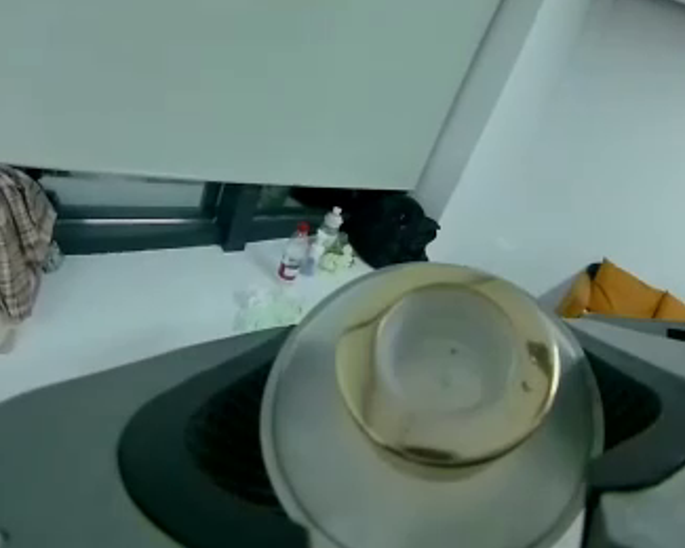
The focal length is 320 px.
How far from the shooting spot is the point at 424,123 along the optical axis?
1305 mm

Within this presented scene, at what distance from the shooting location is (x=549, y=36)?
1.151 metres

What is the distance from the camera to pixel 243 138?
2.782 feet

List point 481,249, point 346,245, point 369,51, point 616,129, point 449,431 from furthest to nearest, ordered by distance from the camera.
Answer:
point 481,249
point 616,129
point 346,245
point 369,51
point 449,431

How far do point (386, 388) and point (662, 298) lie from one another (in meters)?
2.488

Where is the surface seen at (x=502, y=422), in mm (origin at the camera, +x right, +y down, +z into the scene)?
(34, 36, 68)

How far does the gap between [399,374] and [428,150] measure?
5.177 feet

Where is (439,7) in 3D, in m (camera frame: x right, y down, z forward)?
(0.317, -0.986, 0.877)

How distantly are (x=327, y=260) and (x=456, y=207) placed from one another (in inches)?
31.50

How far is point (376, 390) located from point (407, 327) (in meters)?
0.017

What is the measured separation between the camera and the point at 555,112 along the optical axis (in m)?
1.751

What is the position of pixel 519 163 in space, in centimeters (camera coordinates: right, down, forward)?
(129.3, -77.4, 200.6)

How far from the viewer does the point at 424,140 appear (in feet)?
4.550

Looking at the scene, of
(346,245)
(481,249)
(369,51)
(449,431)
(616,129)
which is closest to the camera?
(449,431)

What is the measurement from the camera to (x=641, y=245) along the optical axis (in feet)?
5.387

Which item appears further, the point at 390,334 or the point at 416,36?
the point at 416,36

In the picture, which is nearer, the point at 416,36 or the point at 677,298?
the point at 416,36

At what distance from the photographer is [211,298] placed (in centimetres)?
97.4

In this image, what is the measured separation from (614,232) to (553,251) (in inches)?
18.92

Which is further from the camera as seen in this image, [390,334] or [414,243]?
[414,243]

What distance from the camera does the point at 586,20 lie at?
4.465 feet

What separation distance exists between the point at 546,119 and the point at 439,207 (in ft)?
4.153

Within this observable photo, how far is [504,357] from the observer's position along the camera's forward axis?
0.240 feet
